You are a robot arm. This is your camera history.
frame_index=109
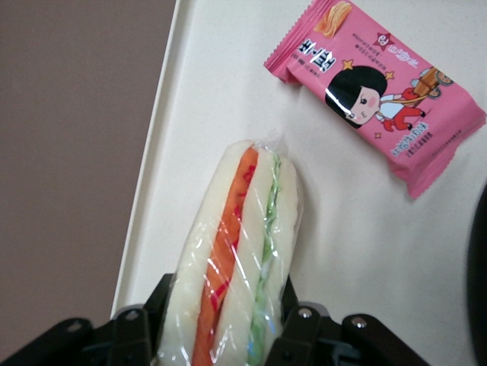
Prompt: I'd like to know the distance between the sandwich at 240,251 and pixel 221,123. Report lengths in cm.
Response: Roughly 11.5 cm

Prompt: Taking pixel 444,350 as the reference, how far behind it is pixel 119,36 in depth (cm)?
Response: Roughly 6.0 cm

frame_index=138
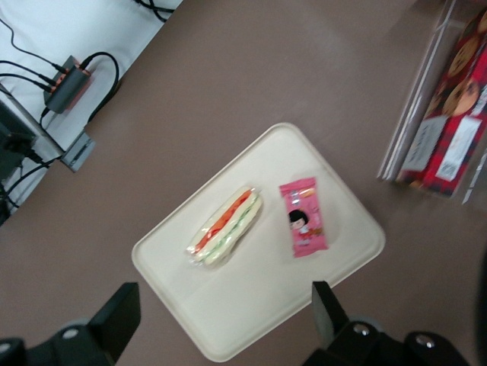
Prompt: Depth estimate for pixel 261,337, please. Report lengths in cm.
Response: Roughly 51.3 cm

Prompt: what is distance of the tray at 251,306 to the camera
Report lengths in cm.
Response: Roughly 51.3 cm

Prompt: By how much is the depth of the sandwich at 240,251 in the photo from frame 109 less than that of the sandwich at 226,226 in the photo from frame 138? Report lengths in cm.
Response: 36.2 cm

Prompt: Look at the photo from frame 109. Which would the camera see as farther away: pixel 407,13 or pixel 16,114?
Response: Pixel 16,114

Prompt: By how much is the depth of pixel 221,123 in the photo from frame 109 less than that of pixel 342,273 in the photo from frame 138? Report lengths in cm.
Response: 26.2 cm

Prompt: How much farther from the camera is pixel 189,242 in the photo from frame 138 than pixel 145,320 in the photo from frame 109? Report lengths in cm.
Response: 42.1 cm

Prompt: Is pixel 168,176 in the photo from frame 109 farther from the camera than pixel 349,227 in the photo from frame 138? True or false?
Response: False

